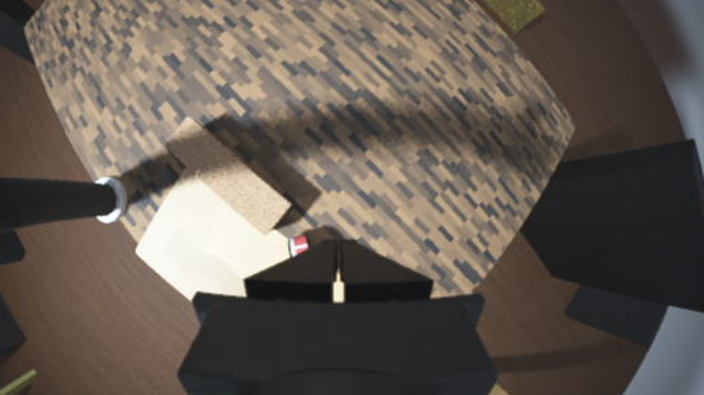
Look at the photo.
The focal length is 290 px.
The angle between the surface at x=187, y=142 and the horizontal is 0°.
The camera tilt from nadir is 10°.
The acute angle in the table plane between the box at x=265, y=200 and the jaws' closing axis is 39°.
